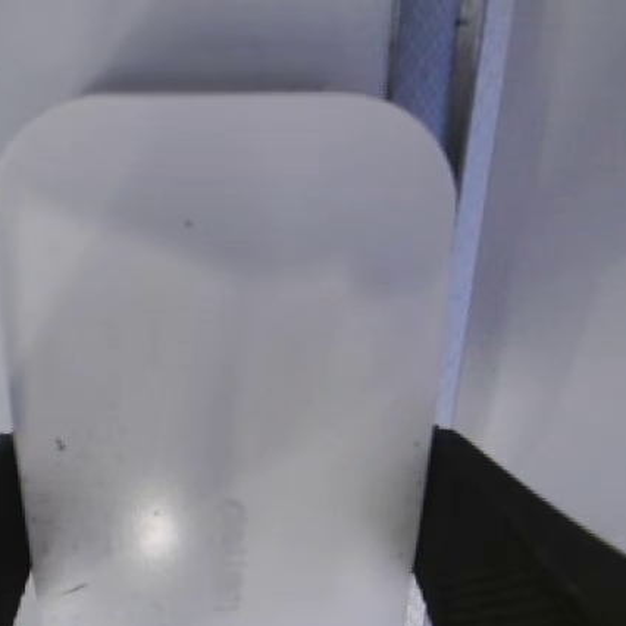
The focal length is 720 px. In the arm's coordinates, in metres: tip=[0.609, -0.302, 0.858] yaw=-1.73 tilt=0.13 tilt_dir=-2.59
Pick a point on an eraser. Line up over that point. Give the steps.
Eraser: pixel (225, 263)
Where the gripper would land: (221, 477)
Offset right in the image ≈ -0.001 m
Offset up in the image ≈ 0.041 m
Image right, in the arm's axes = (cos(yaw), sin(yaw)) = (cos(-1.73), sin(-1.73)) = (-0.159, -0.987)
Image up, in the arm's axes = (-sin(yaw), cos(yaw)) = (0.987, -0.159)
Move = offset right · image right + offset up · image up = -0.001 · (-0.159, -0.987) + 0.041 · (0.987, -0.159) = (0.041, -0.006) m
Goal = tip + move = (0.609, -0.302) + (0.041, -0.006) = (0.650, -0.308) m
Distance to move = √(0.041² + (-0.006)²) = 0.041 m
Lined up before the move (within 0.02 m)? 0.041 ≥ 0.02, so no
